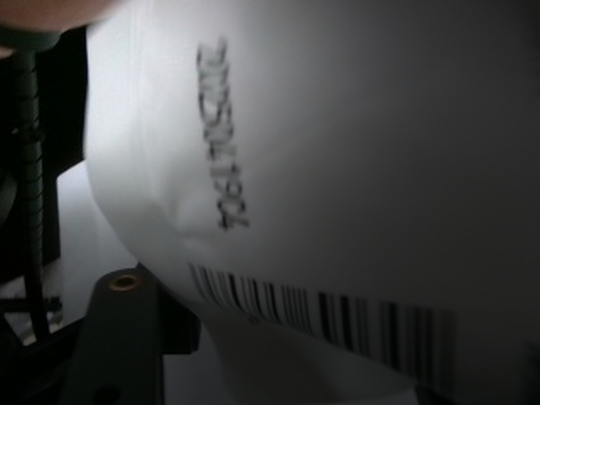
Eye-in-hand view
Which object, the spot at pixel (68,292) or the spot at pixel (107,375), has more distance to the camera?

the spot at pixel (68,292)

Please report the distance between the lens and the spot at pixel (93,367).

roughly 6.2 centimetres

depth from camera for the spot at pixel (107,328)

roughly 7.3 centimetres

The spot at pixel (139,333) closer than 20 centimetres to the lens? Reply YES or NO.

YES

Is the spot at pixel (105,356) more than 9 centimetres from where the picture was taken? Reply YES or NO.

NO

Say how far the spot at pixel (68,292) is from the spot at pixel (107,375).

roughly 21.6 centimetres

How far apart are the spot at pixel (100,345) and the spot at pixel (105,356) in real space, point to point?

roughly 0.4 centimetres

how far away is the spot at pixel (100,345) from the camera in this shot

roughly 6.8 centimetres

